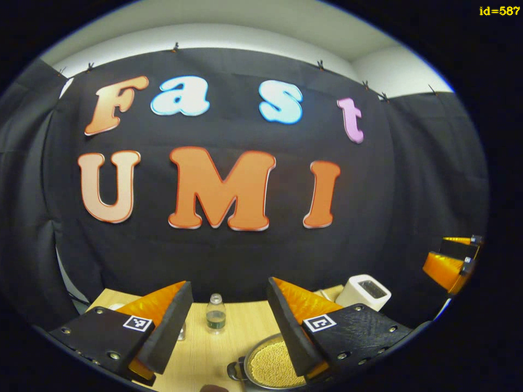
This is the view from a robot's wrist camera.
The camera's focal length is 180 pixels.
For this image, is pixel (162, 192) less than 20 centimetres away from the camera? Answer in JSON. {"estimate": false}
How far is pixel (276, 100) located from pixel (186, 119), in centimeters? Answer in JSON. {"estimate_cm": 32.1}
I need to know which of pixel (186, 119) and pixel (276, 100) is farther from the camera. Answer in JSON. {"estimate": "pixel (276, 100)"}
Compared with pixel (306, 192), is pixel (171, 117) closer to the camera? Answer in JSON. {"estimate": true}
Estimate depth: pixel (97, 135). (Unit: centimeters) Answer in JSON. {"estimate_cm": 37.0}
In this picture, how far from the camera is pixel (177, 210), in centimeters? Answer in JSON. {"estimate_cm": 50.7}
